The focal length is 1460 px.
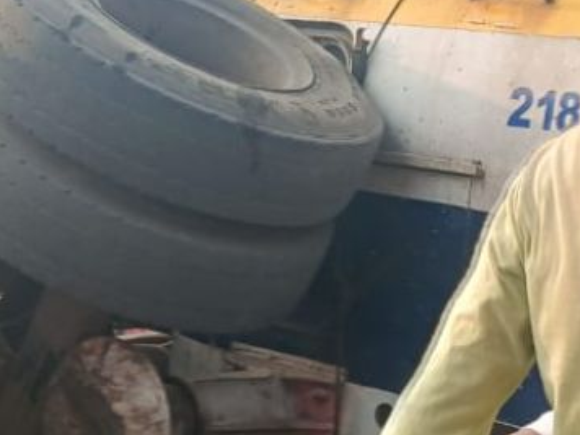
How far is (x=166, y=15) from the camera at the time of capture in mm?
3564

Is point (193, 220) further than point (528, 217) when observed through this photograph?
Yes

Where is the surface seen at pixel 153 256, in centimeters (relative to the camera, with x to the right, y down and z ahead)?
(-27, 8, 300)

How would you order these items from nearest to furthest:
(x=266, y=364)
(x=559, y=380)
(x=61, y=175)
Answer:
(x=559, y=380), (x=61, y=175), (x=266, y=364)

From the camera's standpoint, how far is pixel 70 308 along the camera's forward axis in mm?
3210

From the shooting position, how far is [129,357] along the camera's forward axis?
317 centimetres

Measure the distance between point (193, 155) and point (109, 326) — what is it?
0.51 m

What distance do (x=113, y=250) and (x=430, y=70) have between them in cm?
87

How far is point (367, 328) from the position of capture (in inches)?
135

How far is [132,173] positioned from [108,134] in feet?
0.30

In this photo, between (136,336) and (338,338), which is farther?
(136,336)

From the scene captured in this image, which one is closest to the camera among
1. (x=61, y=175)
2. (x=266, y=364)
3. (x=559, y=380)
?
(x=559, y=380)

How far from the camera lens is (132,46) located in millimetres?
3057

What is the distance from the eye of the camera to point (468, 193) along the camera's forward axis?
322 cm

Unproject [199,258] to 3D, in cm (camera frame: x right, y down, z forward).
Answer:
(-18, 8, 304)

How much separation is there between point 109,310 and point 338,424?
2.25 feet

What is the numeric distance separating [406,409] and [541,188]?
253 mm

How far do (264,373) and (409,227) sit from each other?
49cm

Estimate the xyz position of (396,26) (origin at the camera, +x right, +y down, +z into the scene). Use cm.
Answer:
(26, -46, 350)

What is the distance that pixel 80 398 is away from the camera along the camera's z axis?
10.5 ft

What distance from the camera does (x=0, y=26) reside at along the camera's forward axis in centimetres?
313

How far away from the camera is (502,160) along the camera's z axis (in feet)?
10.3

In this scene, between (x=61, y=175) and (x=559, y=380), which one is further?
(x=61, y=175)
